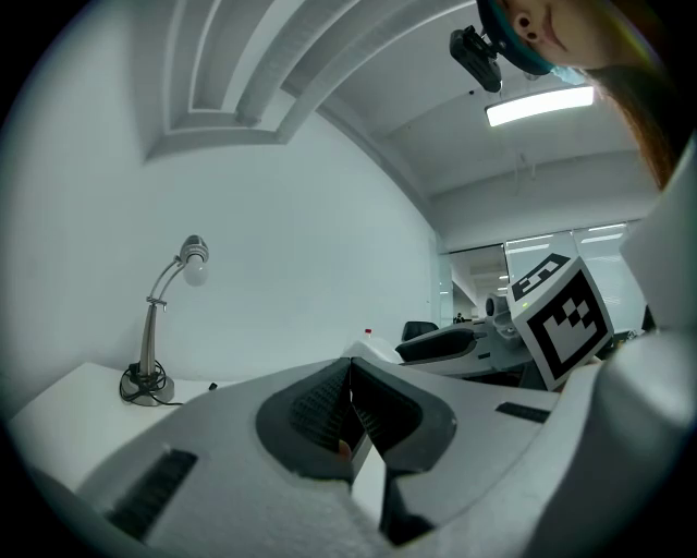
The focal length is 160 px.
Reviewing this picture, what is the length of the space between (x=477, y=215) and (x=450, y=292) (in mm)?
1389

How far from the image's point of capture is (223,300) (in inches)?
19.54

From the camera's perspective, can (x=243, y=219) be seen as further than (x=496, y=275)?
No

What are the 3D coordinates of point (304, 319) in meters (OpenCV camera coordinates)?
(-0.205, 0.186, 0.711)

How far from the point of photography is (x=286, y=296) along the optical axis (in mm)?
668

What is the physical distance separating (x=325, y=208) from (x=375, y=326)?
2.566ft

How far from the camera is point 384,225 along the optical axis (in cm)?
125.4

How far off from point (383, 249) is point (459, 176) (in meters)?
2.350

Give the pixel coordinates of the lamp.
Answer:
(145, 383)

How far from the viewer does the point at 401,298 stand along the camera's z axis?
1.317 m

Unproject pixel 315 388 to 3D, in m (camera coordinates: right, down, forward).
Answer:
(-0.017, 0.052, 0.069)

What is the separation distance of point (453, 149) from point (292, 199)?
252.3cm

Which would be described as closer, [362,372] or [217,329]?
[362,372]

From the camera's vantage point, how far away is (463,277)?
4126 mm

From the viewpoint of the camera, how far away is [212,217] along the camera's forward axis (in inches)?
18.99

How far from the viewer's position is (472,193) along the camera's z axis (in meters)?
2.271

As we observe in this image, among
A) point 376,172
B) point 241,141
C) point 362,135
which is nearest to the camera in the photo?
point 241,141

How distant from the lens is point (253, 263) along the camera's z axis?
1.910 ft
